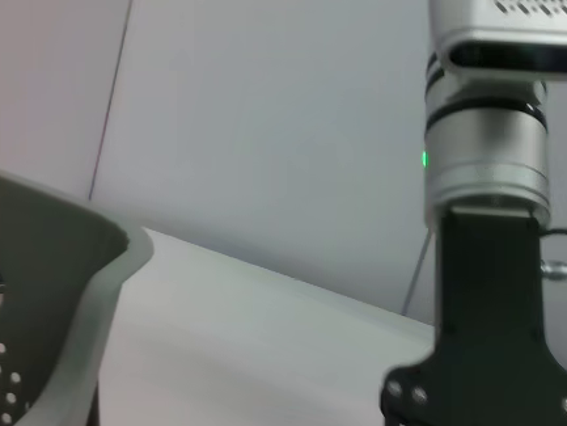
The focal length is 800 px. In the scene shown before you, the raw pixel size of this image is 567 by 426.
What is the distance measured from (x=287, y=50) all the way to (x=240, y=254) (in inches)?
9.46

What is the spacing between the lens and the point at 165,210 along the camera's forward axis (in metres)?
0.938

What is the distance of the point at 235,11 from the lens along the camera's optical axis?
2.859ft

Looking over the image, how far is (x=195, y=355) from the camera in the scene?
2.123ft

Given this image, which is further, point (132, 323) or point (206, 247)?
point (206, 247)

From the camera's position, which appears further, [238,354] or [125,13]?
[125,13]

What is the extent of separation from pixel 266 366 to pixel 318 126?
0.317 metres

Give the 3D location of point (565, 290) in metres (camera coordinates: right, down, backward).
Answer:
(0.304, 0.084, -0.850)

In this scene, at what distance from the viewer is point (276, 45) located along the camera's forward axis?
870mm

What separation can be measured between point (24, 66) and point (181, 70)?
206 millimetres

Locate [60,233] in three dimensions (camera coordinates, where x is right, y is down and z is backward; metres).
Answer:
(-0.092, 0.009, -0.340)

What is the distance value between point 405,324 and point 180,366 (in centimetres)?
29.7

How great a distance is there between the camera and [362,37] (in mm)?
851

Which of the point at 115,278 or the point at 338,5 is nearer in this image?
the point at 115,278

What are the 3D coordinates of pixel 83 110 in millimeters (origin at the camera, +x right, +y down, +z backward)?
(-212, -108, -865)

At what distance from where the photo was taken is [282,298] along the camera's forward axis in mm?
812

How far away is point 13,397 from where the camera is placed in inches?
14.16

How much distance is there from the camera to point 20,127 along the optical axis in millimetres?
752

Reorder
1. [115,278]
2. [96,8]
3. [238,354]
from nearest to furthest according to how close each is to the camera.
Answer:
[115,278] → [238,354] → [96,8]

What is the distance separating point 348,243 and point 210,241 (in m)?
0.163

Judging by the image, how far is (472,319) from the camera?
1.062ft

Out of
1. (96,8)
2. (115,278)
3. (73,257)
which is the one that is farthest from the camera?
(96,8)

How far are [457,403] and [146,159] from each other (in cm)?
67.4
